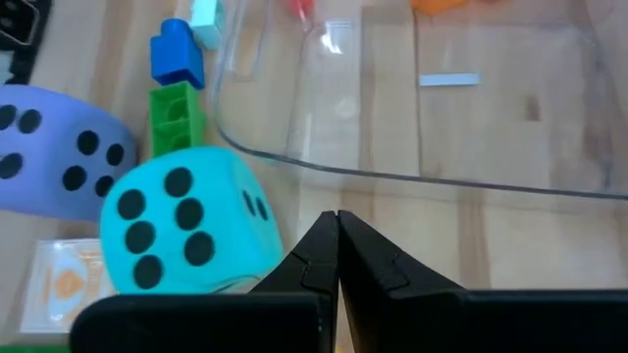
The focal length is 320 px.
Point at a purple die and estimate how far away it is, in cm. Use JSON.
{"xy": [54, 147], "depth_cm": 19.8}
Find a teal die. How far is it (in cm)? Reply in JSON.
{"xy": [182, 230], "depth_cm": 16.5}
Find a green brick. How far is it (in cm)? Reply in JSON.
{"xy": [178, 118], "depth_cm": 24.2}
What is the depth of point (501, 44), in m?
0.251
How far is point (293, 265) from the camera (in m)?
0.068
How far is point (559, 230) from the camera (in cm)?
21.1
